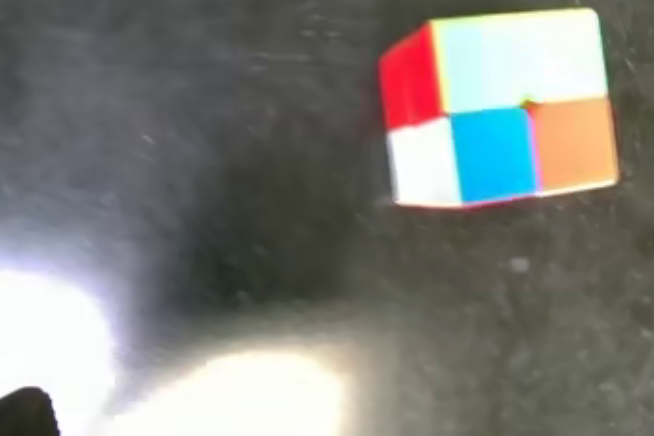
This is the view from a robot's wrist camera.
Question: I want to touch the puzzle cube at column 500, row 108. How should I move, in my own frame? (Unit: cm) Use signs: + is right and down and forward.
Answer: (+3.6, -2.0, +8.6)

